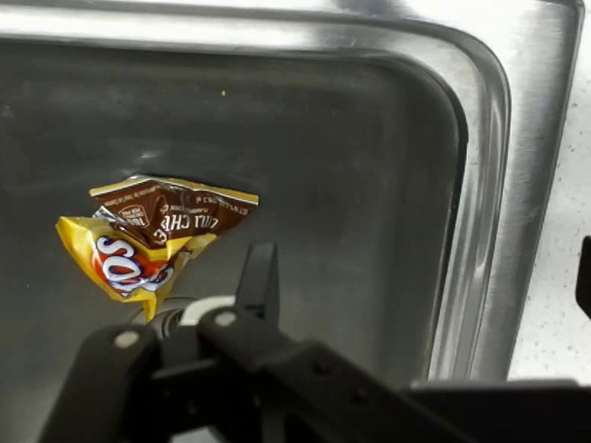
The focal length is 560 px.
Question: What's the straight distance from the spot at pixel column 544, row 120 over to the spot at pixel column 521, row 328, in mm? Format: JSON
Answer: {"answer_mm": 131}

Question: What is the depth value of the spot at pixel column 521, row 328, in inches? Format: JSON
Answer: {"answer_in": 13.4}

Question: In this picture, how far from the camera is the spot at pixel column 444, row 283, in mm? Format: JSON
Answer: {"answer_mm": 333}

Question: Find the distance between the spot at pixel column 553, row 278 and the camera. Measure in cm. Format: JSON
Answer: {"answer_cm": 32.5}

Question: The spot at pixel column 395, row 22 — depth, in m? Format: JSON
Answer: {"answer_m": 0.262}

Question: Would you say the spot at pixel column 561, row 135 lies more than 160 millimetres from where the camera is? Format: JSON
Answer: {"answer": true}

